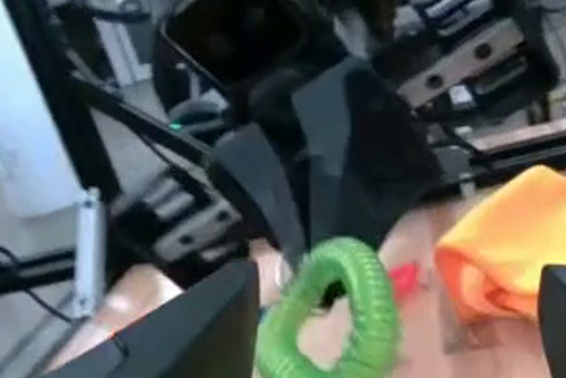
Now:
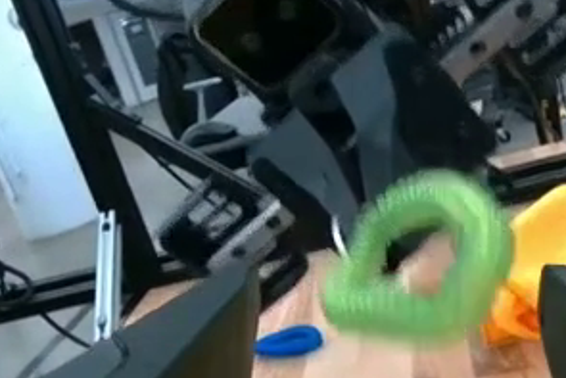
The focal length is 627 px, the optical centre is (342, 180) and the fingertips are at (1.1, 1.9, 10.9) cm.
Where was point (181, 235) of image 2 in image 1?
[134, 217]
